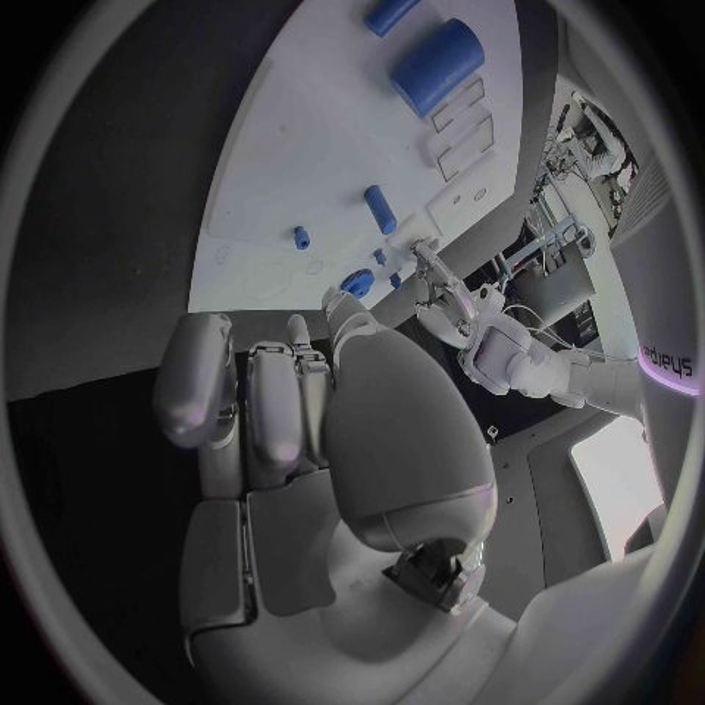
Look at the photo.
Which is nearer to us in this shot, the surface at [276, 185] or the surface at [351, 196]?
a. the surface at [351, 196] b. the surface at [276, 185]
b
What's the depth of the surface at [253, 157] in this frame?
a. 0.09 metres b. 0.17 metres
a
What's the camera's distance to the surface at [244, 254]?
a. 0.09 metres b. 0.17 metres
b
Please identify which of the surface at [519, 288] and the surface at [422, 241] is nearest the camera.
a. the surface at [422, 241] b. the surface at [519, 288]
a
does the camera sit more than 0.2 metres from the surface at [429, 265]
a. No b. Yes
b
Q: distance between the surface at [429, 265] and the surface at [519, 288]?
a. 0.94 metres b. 1.67 metres
b
